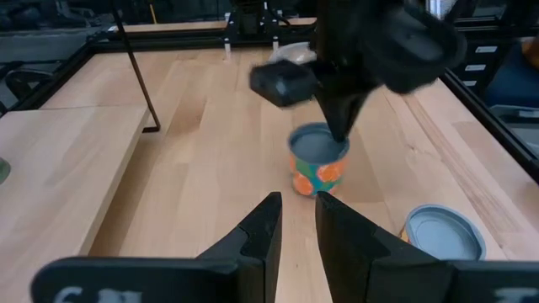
Left/right offset of the can at [318, 152] with respect to the end effector in cm? Number only. Positive means right.
4.0
How far must the end effector move forward until its tips are level with the can at [318, 152] in cm? Number only.
18.0
